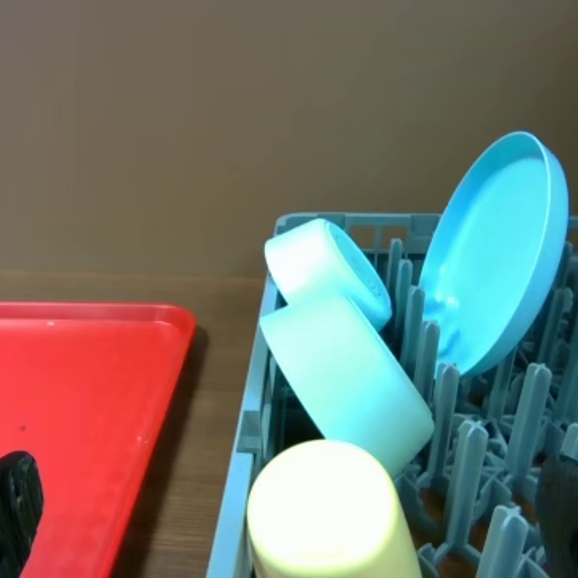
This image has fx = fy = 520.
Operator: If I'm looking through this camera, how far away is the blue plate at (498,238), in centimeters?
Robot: 41.4 cm
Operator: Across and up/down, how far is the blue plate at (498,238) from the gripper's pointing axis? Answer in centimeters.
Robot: Right by 16.5 cm, down by 6.5 cm
